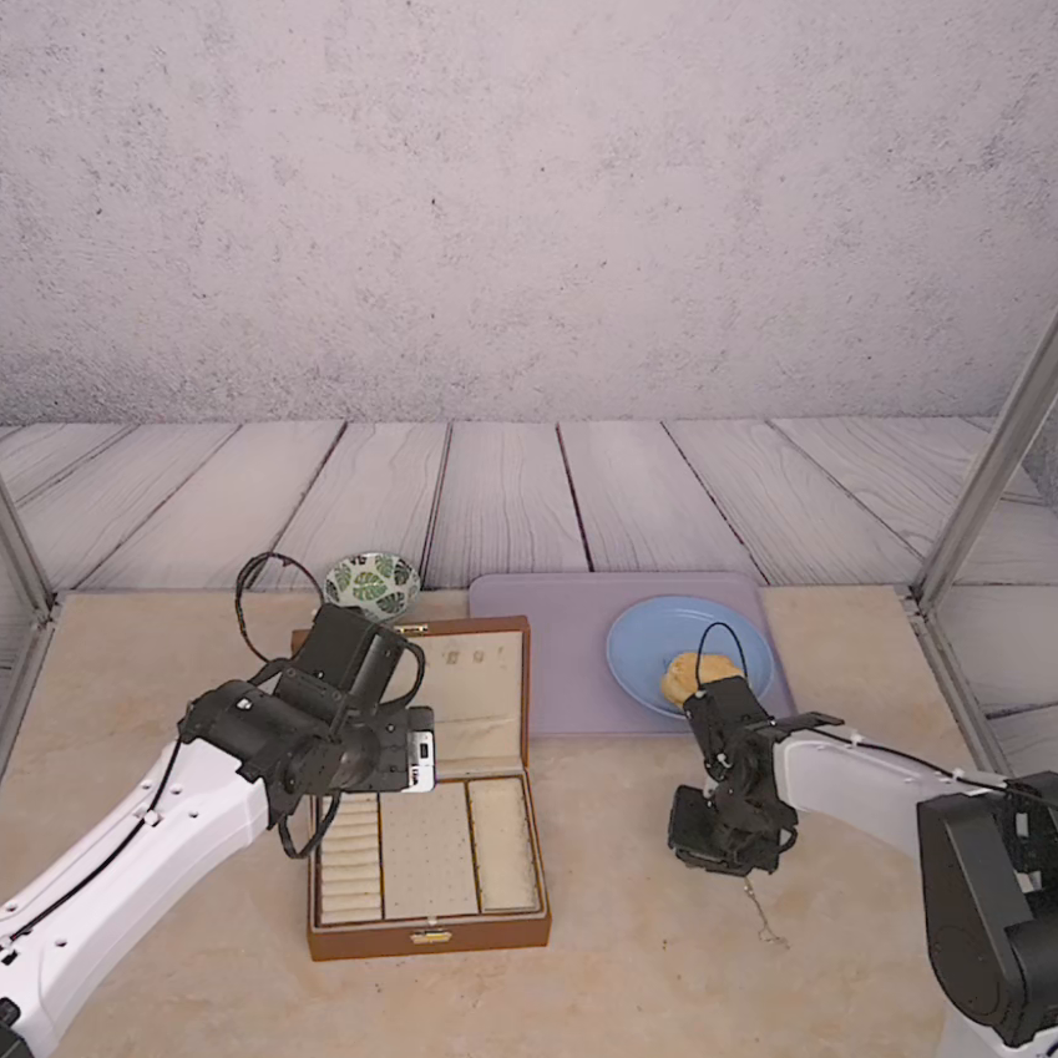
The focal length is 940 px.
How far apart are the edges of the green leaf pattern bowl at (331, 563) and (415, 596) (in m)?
0.117
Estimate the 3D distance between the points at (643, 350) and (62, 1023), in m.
0.853
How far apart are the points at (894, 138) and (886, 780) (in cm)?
61.8
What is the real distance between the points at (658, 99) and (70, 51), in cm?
50.9
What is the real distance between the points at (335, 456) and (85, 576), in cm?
40.3
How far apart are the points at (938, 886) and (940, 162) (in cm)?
70.1
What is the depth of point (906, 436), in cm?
109.4
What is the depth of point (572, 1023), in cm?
87.8
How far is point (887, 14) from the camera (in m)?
0.784
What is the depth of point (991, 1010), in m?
0.514
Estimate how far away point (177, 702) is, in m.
1.133
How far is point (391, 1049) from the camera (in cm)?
86.4
